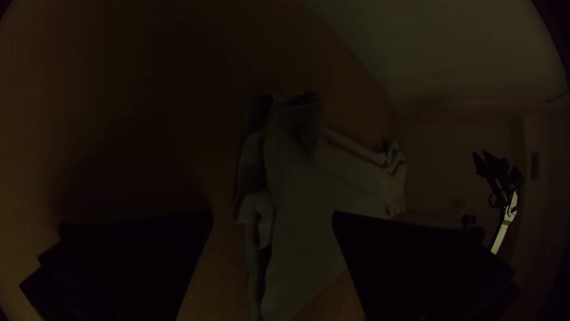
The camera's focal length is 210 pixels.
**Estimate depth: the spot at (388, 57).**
17.0 inches

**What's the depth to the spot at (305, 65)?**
8.1 inches

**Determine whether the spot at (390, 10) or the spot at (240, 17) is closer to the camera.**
The spot at (240, 17)

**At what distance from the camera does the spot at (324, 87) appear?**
9.3 inches

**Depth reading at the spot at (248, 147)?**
5.3 inches

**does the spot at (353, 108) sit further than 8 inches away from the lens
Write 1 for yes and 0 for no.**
1

